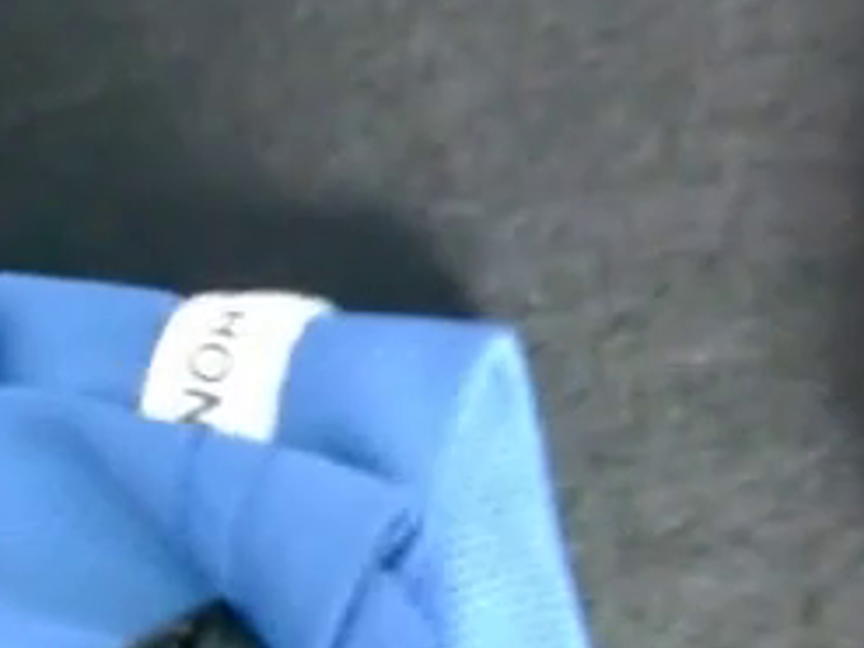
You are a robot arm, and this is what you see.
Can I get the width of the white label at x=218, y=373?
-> 0.012 m.
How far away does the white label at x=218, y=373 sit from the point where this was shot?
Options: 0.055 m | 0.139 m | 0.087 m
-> 0.139 m
